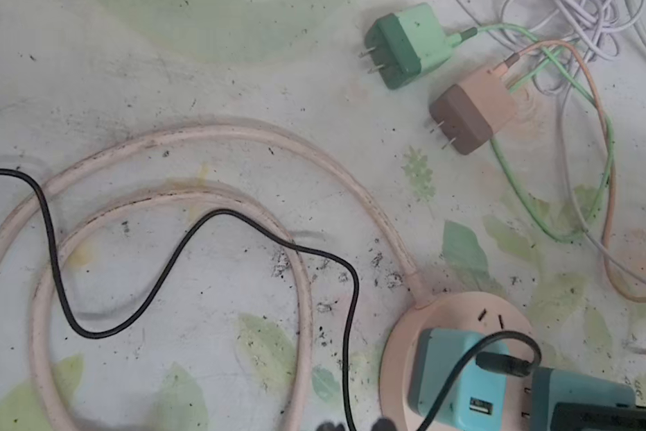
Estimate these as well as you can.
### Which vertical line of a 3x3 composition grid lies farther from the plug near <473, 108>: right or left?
left

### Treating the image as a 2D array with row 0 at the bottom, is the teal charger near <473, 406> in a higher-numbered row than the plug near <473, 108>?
no

